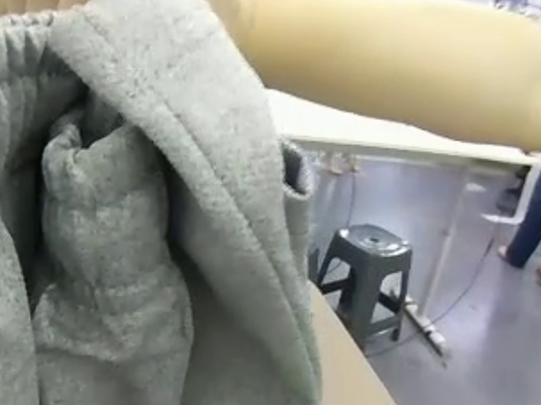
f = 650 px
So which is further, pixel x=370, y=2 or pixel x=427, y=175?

Pixel x=427, y=175 is further away.

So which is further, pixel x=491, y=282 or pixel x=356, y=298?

Pixel x=491, y=282 is further away.

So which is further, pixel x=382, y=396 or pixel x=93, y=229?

Pixel x=382, y=396 is further away.

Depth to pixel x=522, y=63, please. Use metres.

0.357m.

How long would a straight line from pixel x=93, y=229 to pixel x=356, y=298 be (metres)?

It's about 2.351m.

